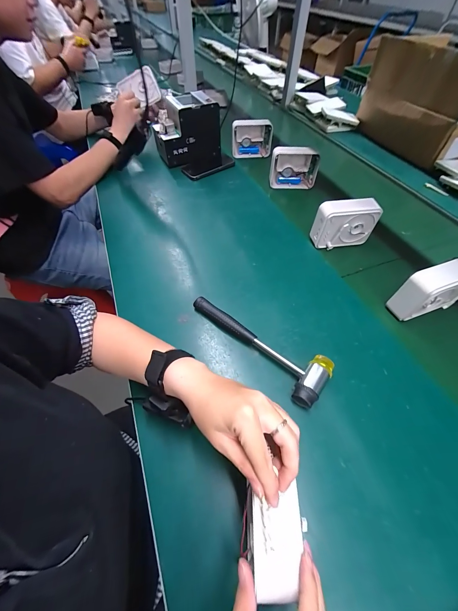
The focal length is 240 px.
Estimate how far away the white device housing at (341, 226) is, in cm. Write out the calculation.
Opposite edges: (311, 227), (378, 221)
Real size ≈ 14.7 cm
Apparent size = √((378 - 311)² + (227 - 221)²) = 67 px
Distance from the camera = focal length × real size / apparent size = 240 × 14.7 / 67 = 52.7 cm
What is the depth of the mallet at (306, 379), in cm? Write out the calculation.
Opposite edges: (193, 306), (332, 375)
Real size ≈ 25.9 cm
Apparent size = √((332 - 193)² + (375 - 306)²) = 155 px
Distance from the camera = focal length × real size / apparent size = 240 × 25.9 / 155 = 40.1 cm
